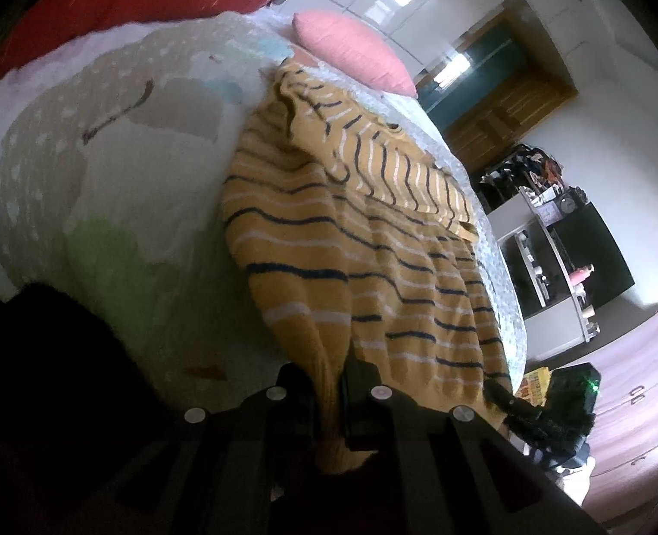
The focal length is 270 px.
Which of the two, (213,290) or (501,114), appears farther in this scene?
(501,114)

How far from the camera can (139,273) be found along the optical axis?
0.382 feet

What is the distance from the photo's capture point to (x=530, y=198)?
1715 mm

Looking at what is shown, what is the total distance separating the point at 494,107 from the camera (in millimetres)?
2342

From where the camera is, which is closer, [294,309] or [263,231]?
[294,309]

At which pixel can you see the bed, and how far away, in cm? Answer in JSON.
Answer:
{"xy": [116, 189], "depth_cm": 12.2}

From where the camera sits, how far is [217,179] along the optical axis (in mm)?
175

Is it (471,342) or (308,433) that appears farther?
(471,342)

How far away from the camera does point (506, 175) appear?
197.2 centimetres

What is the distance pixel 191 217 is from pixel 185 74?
0.225 metres

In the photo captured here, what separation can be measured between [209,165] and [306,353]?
0.158m

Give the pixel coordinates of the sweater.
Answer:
(357,258)

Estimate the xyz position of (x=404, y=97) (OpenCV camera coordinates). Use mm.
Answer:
(329, -739, 947)

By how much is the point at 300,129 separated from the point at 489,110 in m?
3.477

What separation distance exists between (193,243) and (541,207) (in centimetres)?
249.2

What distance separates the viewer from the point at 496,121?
2285 mm

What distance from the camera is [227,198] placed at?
159mm

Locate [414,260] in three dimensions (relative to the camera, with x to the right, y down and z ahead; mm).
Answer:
(77, -6, 230)

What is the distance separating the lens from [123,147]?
0.133 meters
